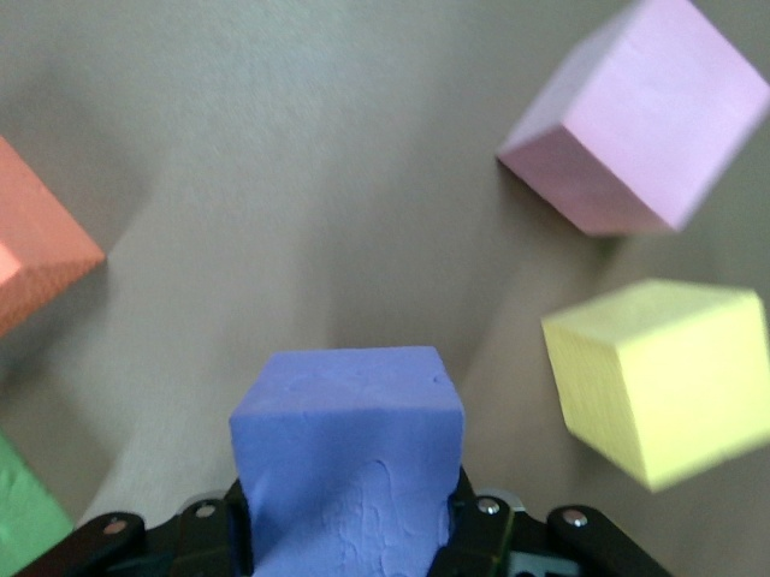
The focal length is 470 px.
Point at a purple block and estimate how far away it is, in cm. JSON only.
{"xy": [349, 435], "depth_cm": 11.8}
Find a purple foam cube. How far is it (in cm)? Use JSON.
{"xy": [653, 102], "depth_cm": 15.7}
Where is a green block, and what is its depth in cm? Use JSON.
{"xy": [33, 522], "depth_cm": 19.2}
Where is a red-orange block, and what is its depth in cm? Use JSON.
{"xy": [46, 251], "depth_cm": 15.9}
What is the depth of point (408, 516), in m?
0.122
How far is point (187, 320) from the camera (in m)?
0.204
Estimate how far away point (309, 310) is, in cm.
21.1
